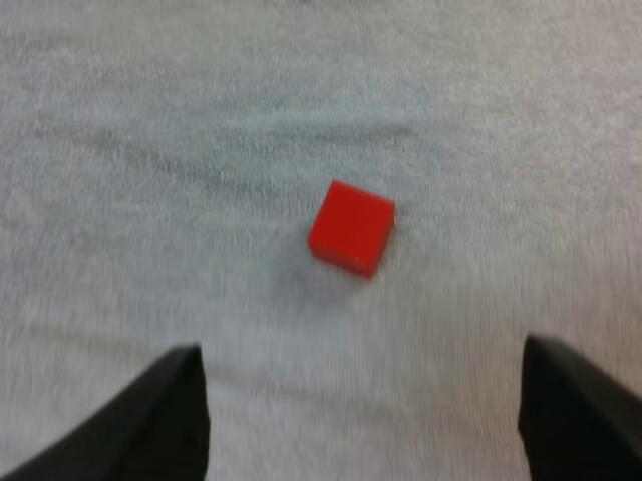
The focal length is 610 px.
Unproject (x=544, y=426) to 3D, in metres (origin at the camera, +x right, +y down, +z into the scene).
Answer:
(0.036, 0.029, 0.102)

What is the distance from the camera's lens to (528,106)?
0.407m

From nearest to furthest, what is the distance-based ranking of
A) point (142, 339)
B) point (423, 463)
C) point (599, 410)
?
point (599, 410) → point (423, 463) → point (142, 339)

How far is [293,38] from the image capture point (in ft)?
1.421

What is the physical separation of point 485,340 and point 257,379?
13.7 cm

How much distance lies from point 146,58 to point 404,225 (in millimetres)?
219

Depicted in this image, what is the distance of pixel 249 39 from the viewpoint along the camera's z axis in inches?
17.12

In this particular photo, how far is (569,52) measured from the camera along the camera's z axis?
417 millimetres

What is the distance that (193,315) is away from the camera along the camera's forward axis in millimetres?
377

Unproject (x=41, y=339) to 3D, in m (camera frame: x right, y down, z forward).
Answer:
(-0.176, 0.055, 0.378)

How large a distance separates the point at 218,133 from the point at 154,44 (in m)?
0.087

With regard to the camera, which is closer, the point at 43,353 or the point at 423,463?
the point at 423,463

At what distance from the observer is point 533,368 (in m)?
0.106

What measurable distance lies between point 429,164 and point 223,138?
139 mm

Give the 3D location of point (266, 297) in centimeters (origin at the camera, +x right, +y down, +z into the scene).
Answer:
(-3.8, 2.9, 37.8)

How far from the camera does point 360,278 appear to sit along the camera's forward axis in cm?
37.8

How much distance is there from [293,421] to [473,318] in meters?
0.123

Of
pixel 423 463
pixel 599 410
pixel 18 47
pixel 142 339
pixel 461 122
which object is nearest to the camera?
pixel 599 410

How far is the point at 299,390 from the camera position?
36.0 centimetres

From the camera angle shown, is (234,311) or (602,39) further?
(602,39)

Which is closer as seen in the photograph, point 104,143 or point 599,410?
point 599,410

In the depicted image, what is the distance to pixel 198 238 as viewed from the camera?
39.2cm

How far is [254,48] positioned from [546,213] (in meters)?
0.228
